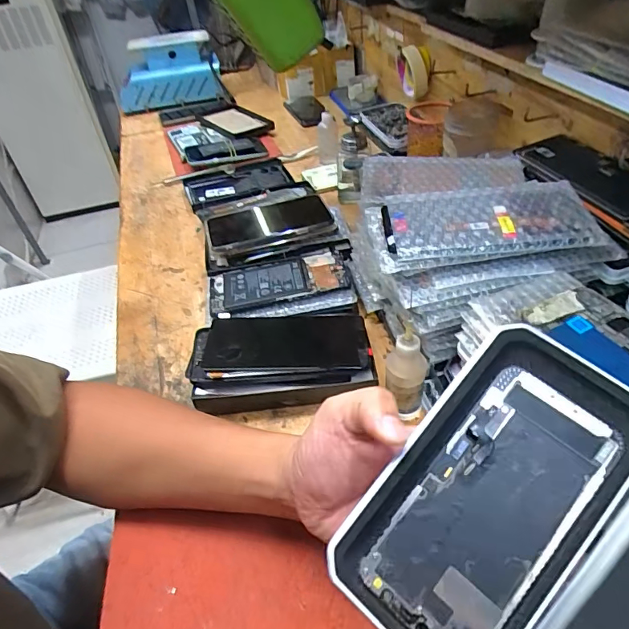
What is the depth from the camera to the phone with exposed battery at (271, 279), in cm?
53.9
